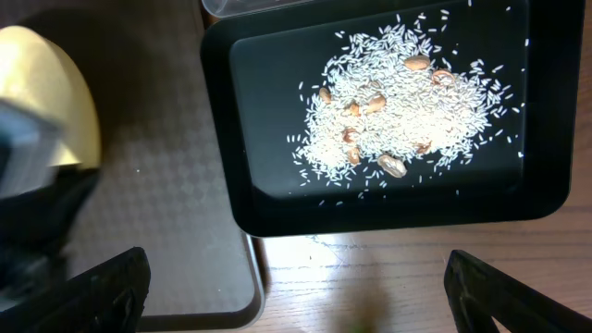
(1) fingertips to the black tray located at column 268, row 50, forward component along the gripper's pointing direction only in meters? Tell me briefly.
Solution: About 0.214 m.
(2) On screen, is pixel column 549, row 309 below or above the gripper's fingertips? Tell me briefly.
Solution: In the 2D image, pixel column 549, row 309 is below the gripper's fingertips.
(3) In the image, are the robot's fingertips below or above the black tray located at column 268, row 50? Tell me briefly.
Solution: In the image, the robot's fingertips are below the black tray located at column 268, row 50.
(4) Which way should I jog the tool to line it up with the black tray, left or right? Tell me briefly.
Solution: It's left for the black tray.
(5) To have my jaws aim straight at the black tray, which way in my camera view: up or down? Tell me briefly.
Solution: In the picture, up.
